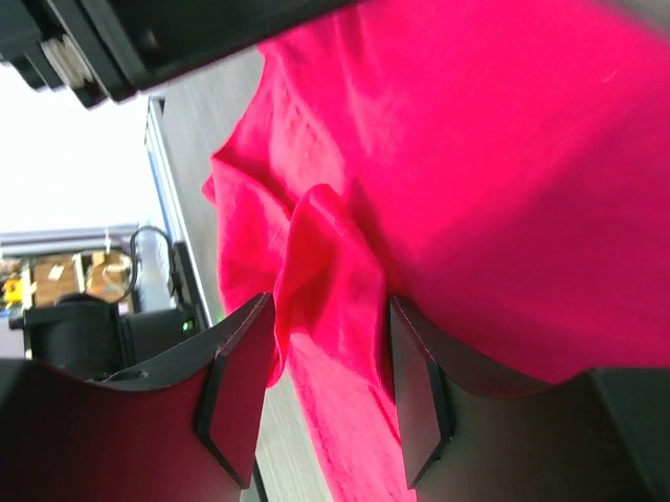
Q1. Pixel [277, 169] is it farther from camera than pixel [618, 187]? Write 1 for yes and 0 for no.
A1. 1

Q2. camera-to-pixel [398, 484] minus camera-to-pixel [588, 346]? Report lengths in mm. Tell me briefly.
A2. Approximately 69 millimetres.

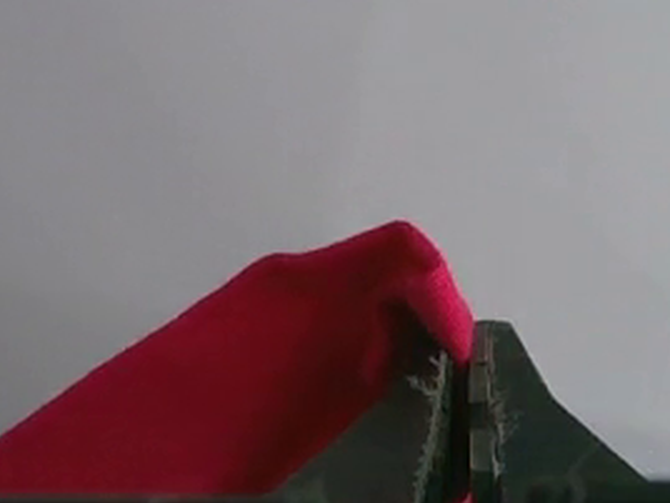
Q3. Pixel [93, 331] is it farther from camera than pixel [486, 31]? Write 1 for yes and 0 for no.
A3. 1

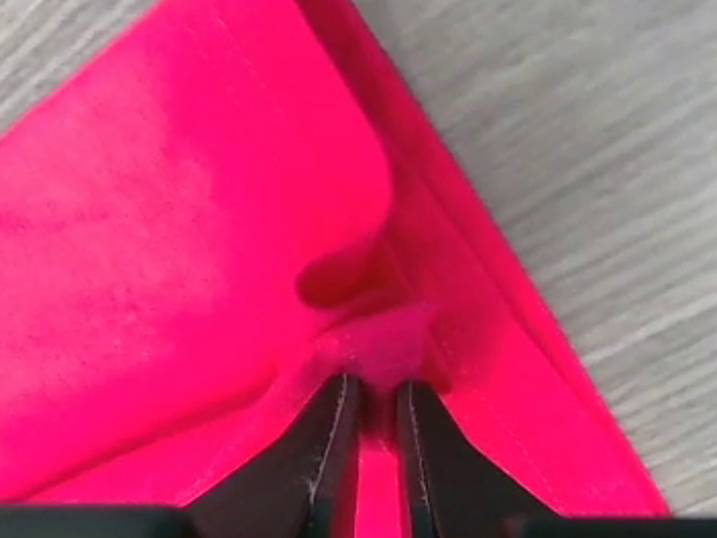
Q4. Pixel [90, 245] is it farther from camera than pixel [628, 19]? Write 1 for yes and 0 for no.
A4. 1

